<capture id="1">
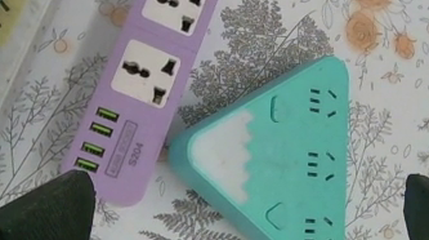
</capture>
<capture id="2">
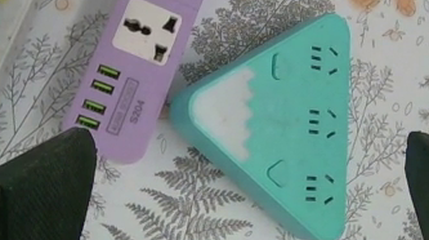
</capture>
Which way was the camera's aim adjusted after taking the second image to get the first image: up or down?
up
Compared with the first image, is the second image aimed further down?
yes
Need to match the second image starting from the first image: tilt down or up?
down
